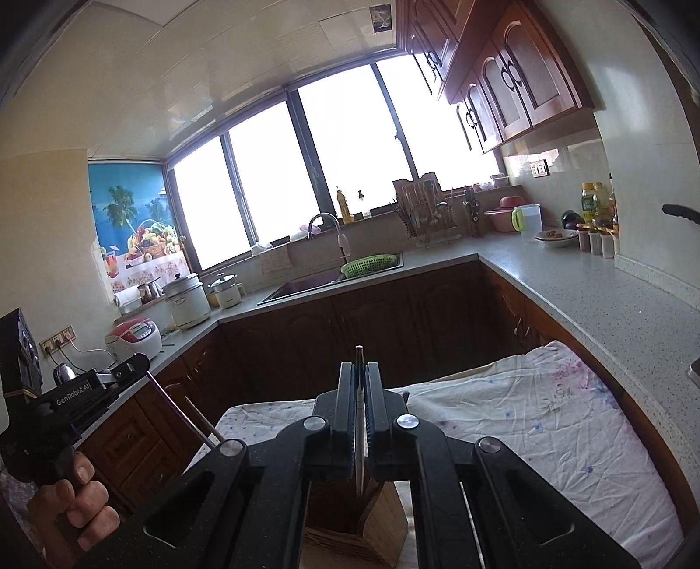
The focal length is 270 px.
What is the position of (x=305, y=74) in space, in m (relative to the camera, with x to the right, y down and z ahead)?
(-0.373, -1.678, 1.458)

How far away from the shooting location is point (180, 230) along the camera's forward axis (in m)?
2.005

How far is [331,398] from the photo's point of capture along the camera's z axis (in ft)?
0.319

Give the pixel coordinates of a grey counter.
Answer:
(590, 298)

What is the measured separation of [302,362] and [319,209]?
3.508ft

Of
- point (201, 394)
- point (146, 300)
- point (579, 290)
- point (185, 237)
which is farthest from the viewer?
point (185, 237)

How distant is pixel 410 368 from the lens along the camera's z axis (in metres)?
1.331

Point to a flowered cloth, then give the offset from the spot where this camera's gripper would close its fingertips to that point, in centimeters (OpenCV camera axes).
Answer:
(546, 415), offset (28.5, 13.6, 17.1)

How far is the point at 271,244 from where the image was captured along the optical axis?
1939mm

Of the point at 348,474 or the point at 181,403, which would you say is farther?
the point at 181,403

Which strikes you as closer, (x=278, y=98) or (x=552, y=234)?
(x=552, y=234)

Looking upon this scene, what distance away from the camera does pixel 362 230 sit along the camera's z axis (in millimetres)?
1641

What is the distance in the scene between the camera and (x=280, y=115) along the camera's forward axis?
64.95 inches

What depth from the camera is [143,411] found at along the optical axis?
0.787 metres

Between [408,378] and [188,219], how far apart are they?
87.62 inches

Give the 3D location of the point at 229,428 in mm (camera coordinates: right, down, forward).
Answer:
(-281, 288, 509)

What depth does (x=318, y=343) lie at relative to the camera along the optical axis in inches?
53.26

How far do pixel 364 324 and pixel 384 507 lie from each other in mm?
1107

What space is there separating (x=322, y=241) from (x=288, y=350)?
726 mm
